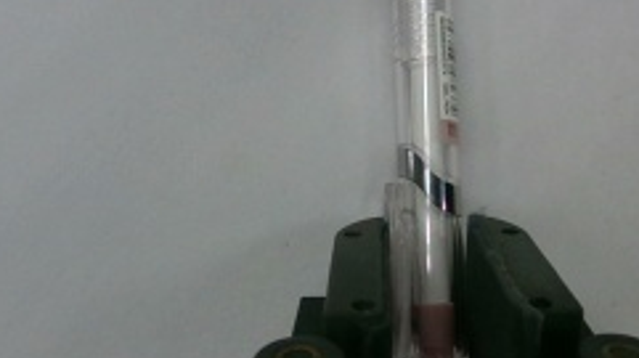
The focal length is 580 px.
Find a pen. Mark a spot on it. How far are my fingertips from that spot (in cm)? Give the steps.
Where the fingertips would meet: at (428, 264), depth ≈ 11.4 cm
Pen: at (422, 218), depth ≈ 9.1 cm
Forward = object depth − fingertip depth = 9.1 − 11.4 = -2.3 cm
Right of the fingertips ≈ -0.3 cm
Down from the fingertips ≈ -0.9 cm
Distance = √(forward² + right² + down²) = √((-2.3)² + (-0.3)² + (-0.9)²) = 2.5 cm
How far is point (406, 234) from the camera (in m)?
0.091
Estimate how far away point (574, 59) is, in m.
0.116
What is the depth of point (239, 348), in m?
0.112
